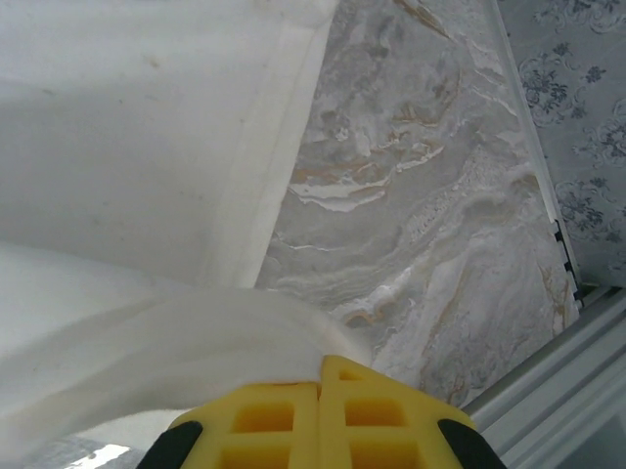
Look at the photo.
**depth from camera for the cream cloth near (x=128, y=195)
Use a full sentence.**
By my estimate, the cream cloth near (x=128, y=195) is 19.9 centimeters from the camera.

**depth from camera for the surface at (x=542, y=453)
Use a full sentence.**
By my estimate, the surface at (x=542, y=453) is 30.2 centimeters from the camera.

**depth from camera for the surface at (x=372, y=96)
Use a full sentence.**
By my estimate, the surface at (x=372, y=96) is 24.2 centimeters from the camera.

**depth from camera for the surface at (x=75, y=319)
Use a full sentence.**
By my estimate, the surface at (x=75, y=319) is 18.2 centimeters from the camera.

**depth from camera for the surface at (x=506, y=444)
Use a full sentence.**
By my estimate, the surface at (x=506, y=444) is 29.6 centimeters from the camera.

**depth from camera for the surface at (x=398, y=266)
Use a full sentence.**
By my estimate, the surface at (x=398, y=266) is 25.5 centimeters from the camera.

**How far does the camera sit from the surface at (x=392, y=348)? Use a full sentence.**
The surface at (x=392, y=348) has a depth from the camera of 25.7 centimeters.

